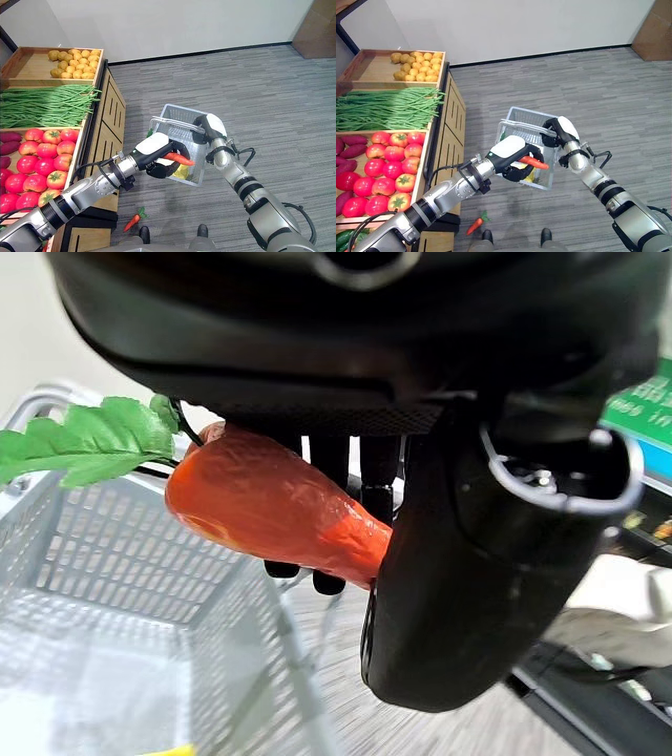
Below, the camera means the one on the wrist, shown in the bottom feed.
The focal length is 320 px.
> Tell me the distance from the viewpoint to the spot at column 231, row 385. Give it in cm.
~6.5cm
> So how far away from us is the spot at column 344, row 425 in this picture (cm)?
~8.0cm
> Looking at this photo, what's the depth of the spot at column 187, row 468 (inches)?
~3.5in
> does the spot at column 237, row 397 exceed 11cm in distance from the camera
no
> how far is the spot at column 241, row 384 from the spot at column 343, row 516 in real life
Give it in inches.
~1.8in
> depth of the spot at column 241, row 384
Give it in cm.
~6.4cm
